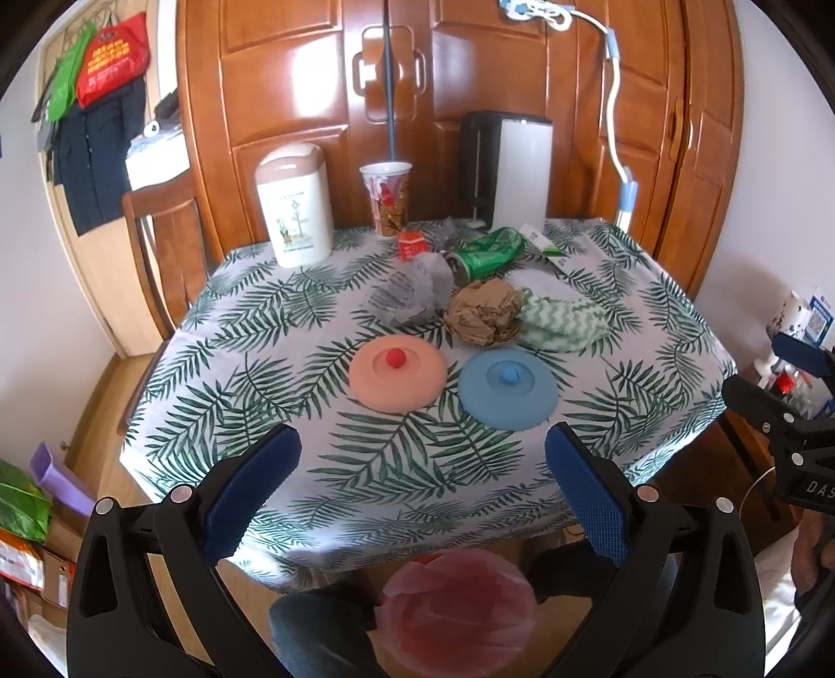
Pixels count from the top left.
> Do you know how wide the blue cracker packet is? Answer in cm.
There isn't a blue cracker packet in this view.
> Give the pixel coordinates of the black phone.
I can't see the black phone here.
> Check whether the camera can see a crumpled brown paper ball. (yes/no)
Yes
